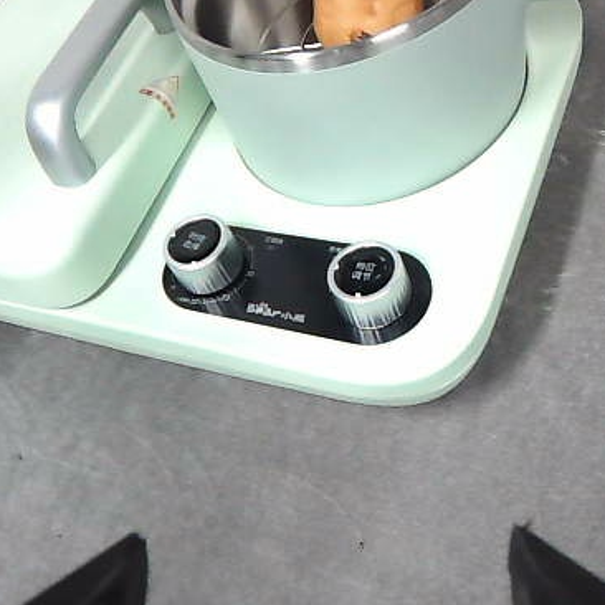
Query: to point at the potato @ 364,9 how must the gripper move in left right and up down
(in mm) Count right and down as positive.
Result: 17, -104
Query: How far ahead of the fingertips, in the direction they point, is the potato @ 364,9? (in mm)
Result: 259
